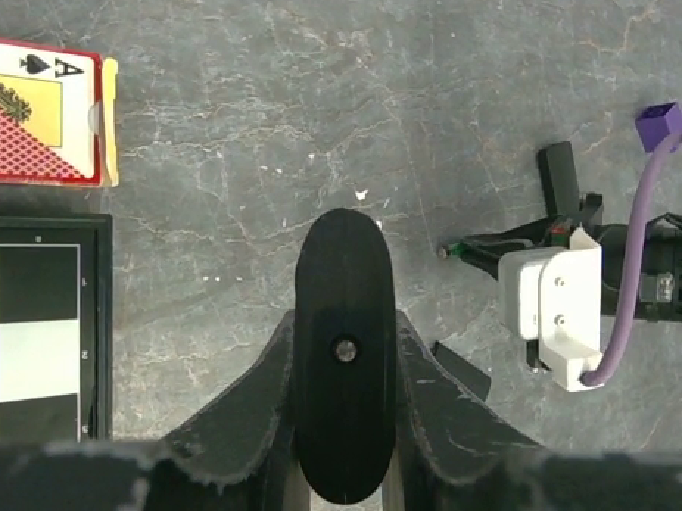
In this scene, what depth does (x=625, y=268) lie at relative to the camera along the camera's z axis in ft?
1.123

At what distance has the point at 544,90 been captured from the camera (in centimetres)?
54.9

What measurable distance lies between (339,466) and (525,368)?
468mm

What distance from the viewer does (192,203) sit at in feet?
1.192

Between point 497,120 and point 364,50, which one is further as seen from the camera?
point 497,120

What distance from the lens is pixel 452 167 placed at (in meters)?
0.484

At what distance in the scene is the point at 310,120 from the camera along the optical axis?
40.8 centimetres

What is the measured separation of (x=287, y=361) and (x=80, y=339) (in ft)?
0.766

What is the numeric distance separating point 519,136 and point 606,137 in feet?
0.430

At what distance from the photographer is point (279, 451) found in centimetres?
7.3

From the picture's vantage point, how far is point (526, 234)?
0.447 metres

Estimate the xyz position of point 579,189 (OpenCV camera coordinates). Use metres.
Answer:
(0.213, -0.059, 0.561)

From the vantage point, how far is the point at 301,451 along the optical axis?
0.283 feet

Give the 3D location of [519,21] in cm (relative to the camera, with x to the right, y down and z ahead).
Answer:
(15.1, -19.8, 52.9)

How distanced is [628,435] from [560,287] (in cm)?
40.1

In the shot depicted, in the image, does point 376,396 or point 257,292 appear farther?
point 257,292

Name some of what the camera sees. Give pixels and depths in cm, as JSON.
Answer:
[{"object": "remote", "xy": [342, 299], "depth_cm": 9.3}]
